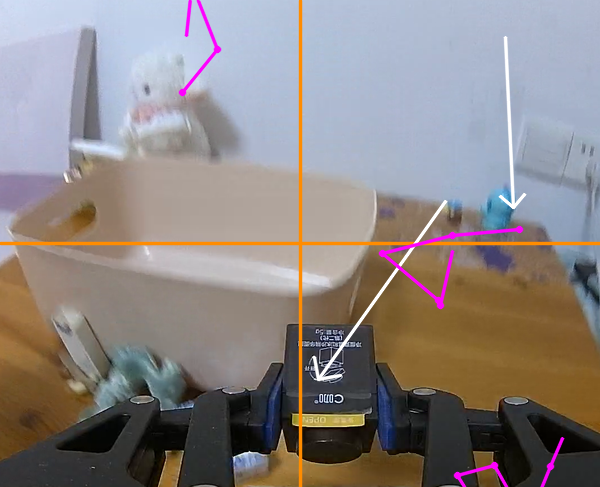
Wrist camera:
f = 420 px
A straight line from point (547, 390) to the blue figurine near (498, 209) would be 32.0 centimetres long.
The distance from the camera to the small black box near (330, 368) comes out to 11.9 centimetres.
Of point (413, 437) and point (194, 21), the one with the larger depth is point (194, 21).
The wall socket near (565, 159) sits 55.6 centimetres from the camera.
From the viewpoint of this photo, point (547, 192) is 59.3 centimetres away.
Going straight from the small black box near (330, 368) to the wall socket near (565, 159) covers 62.2 centimetres.
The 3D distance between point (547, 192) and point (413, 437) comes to 64.1 centimetres.
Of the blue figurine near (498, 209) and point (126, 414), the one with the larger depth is the blue figurine near (498, 209).
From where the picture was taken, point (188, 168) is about 42.4 centimetres away.
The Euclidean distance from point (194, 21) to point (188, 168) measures 36.3 centimetres.
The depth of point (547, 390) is 30.1 centimetres.
